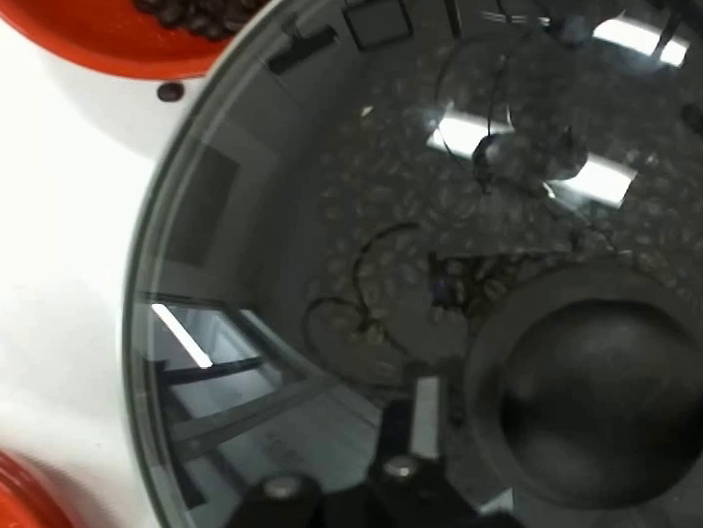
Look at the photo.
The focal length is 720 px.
Q: Hey, how wide's the black knob at (610, 406)? (in centimetres) Tell me briefly.
A: Edge to edge, the black knob at (610, 406) spans 4.6 cm.
Q: What depth does the camera see the black knob at (610, 406) at? (in centimetres) Use a full sentence.
A: The distance between the camera and the black knob at (610, 406) comes out to 15.8 cm.
